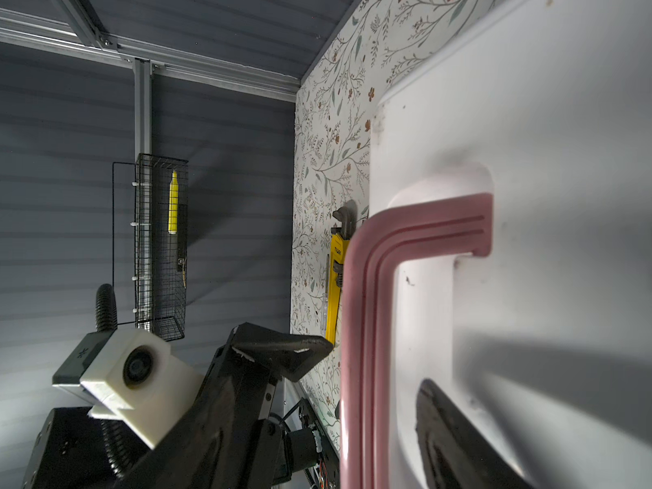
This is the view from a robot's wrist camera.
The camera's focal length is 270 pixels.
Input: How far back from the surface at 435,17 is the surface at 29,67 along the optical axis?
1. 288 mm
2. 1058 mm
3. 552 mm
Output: 1. 288 mm
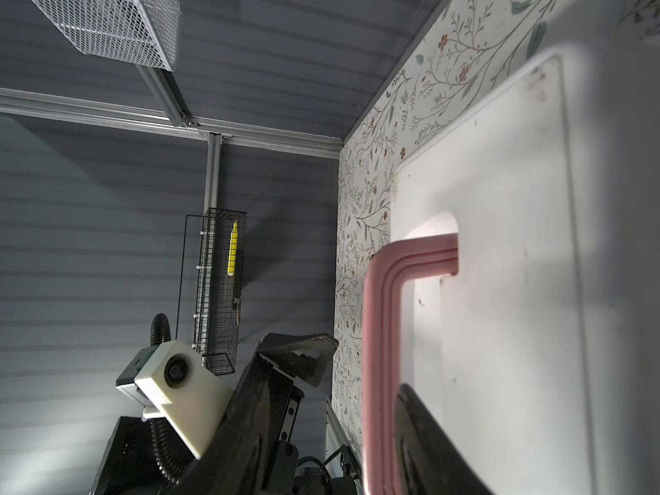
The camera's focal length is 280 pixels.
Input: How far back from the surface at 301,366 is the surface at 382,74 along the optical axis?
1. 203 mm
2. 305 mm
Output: 2. 305 mm
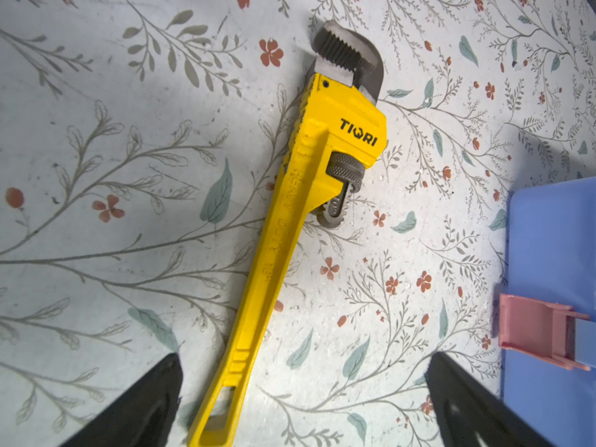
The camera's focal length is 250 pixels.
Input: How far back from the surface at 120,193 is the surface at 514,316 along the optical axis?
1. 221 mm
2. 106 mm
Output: 2. 106 mm
